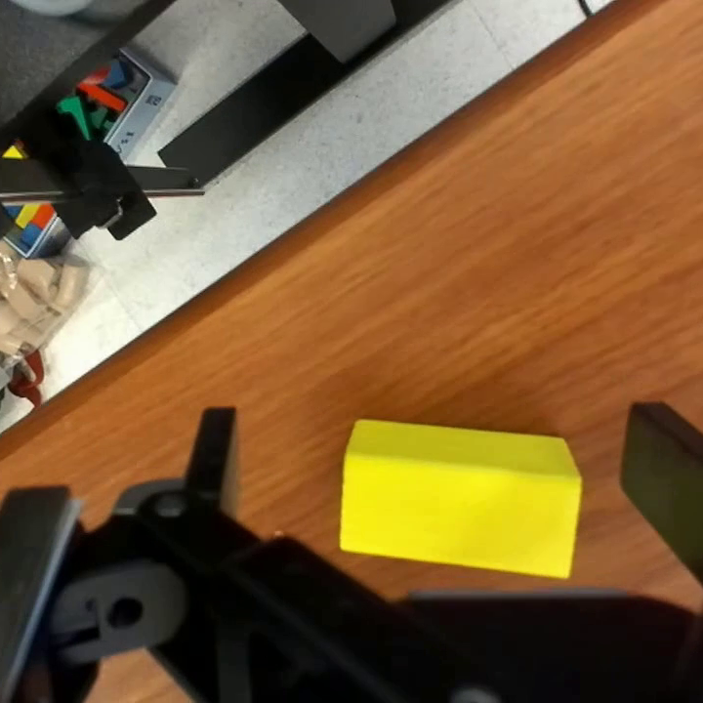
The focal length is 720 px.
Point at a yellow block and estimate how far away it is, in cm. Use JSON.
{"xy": [459, 496], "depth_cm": 19.8}
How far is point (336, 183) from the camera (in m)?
0.981
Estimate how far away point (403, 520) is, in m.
0.204
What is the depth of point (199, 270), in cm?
105.1
